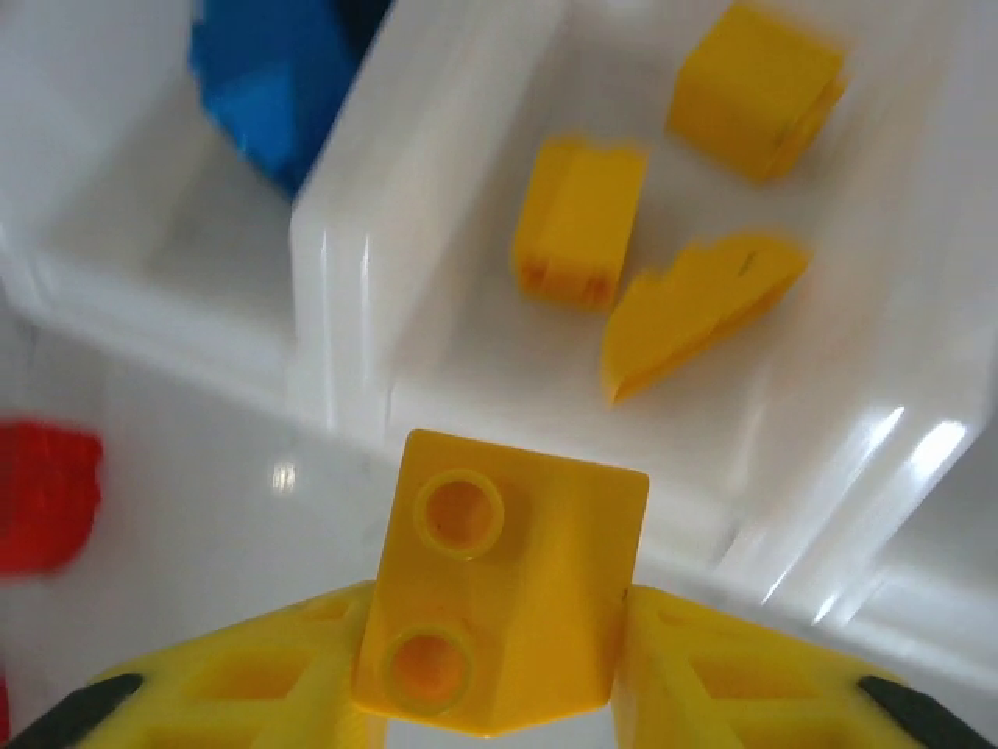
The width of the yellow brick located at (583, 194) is 0.03 m.
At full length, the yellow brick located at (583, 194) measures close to 0.05 m.
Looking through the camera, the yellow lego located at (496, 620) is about 0.07 m away.
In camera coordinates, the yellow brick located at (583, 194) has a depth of 0.18 m.
